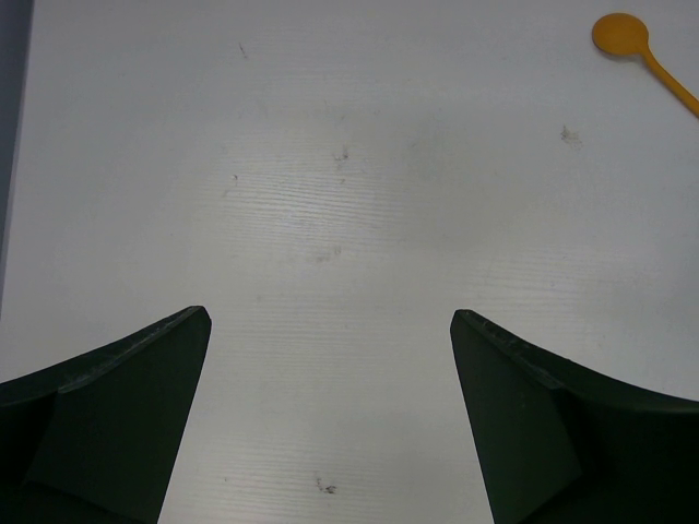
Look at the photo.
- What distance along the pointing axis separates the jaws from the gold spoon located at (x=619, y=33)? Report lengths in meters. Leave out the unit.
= 0.307
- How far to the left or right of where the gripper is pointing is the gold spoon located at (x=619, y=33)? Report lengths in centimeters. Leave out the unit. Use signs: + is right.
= 24.0
